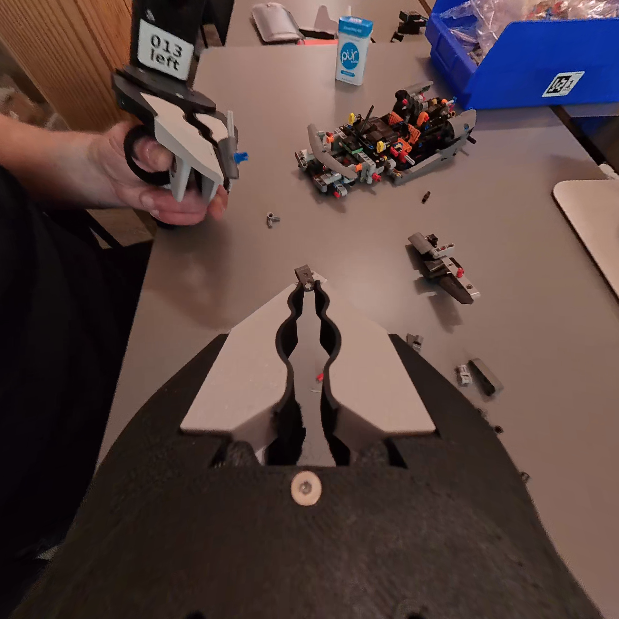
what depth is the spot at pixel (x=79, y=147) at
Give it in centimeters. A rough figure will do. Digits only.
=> 25
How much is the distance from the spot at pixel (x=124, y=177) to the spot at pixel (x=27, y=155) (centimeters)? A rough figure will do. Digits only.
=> 12
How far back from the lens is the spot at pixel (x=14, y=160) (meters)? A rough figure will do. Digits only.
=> 0.27
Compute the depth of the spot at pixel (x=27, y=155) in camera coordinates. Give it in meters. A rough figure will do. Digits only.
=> 0.26
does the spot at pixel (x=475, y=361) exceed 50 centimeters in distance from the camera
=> No.
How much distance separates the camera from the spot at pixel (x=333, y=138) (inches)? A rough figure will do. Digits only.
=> 13
